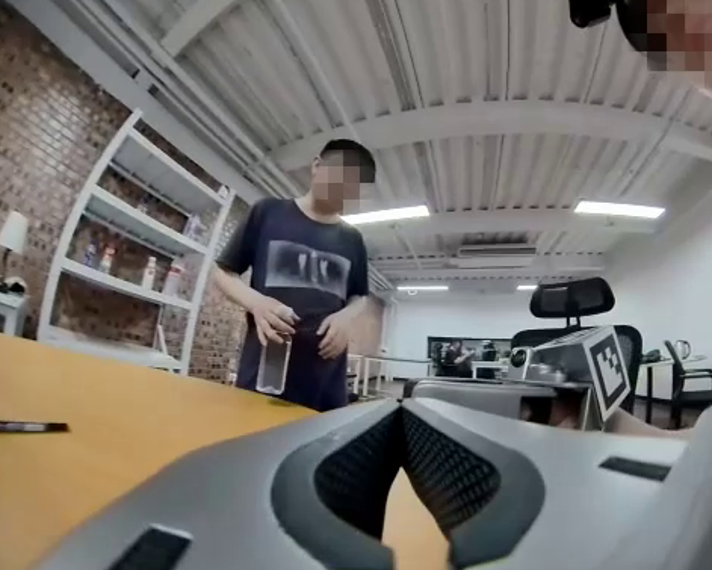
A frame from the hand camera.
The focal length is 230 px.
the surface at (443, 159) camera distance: 2.27 m
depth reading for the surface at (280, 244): 0.67 m
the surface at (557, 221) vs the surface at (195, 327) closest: the surface at (195, 327)
